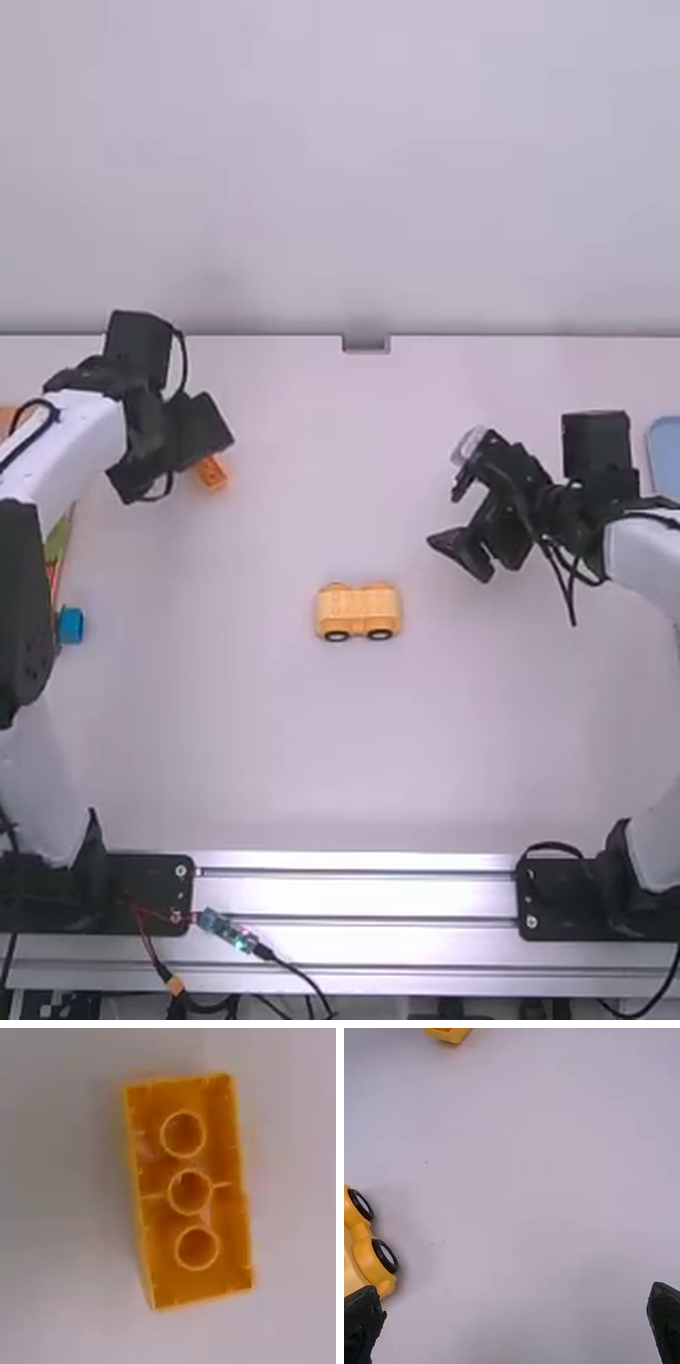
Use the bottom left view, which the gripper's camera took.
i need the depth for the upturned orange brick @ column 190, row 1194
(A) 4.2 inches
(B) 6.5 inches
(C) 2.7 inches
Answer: (B) 6.5 inches
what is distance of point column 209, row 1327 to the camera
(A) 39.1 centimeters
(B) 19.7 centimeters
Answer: (B) 19.7 centimeters
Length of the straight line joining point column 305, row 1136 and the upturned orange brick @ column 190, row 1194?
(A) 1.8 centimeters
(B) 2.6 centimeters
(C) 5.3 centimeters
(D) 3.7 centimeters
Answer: (C) 5.3 centimeters
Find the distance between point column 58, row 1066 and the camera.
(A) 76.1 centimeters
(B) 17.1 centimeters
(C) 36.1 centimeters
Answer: (B) 17.1 centimeters
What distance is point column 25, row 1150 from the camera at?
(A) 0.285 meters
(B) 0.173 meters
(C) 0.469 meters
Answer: (B) 0.173 meters
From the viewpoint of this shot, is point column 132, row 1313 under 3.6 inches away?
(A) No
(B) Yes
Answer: (A) No
